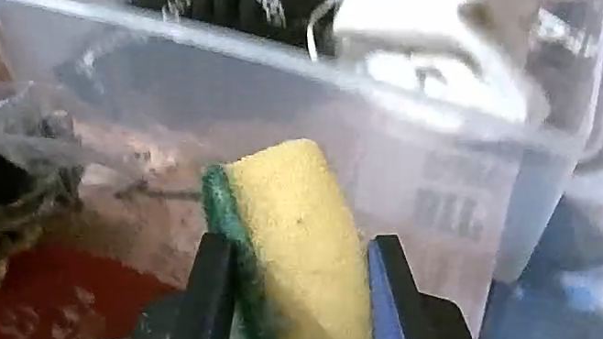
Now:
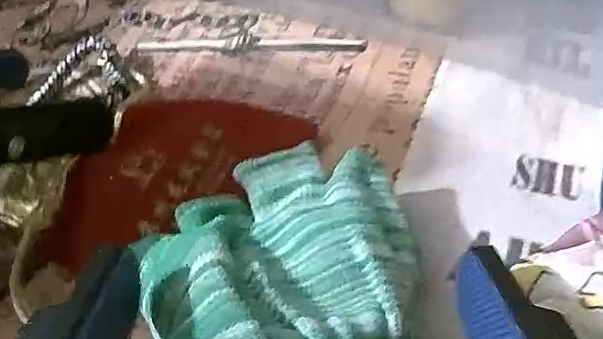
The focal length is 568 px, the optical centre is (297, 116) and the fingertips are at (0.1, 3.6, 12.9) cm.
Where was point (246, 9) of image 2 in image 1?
[141, 144]
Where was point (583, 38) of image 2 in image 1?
[479, 192]
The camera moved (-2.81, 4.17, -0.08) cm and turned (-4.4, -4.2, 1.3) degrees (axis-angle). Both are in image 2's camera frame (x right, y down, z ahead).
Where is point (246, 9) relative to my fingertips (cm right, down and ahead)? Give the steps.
In image 1: (141, 144)
Lens distortion: small
Without the rotation = (141, 144) rotated by (4.4, 4.2, -1.3) degrees = (185, 103)
Parallax in y = 103 − 9 = 94 px
Pixels from centre = 103 − 116 = -13 px
Depth = (focal length × move down − pixels from centre × move ahead) ÷ parallax = (568 × 4.17 − (-13) × (-0.08)) ÷ 94 = (2368.56 − 1.04) ÷ 94 = 2367.52 ÷ 94 = 25.2 cm
Right of the camera = (x − centre x) × depth ÷ focal length = (246 − 297) × 25.2 ÷ 568 = -2.3 cm
Down from the camera = (y − centre y) × depth ÷ focal length = (9 − 116) × 25.2 ÷ 568 = -4.7 cm
Offset = (right, down, depth) − fingertips = (-2.3, -4.7, 25.2) − (0.1, 3.6, 12.9) = (-2.4, -8.3, 12.3) cm
Is that point where the fingertips would close? no
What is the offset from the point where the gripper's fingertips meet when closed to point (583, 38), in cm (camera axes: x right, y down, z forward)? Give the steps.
In image 1: (479, 192)
Lens distortion: too large to triangulate
Depth ≈ 16.5 cm
Right of the camera ≈ 9.2 cm
Down from the camera ≈ -2.5 cm
Offset = (right, down, depth) − fingertips = (9.2, -2.5, 16.5) − (0.1, 3.6, 12.9) = (9.1, -6.1, 3.6) cm
Is that point where the fingertips would close? no
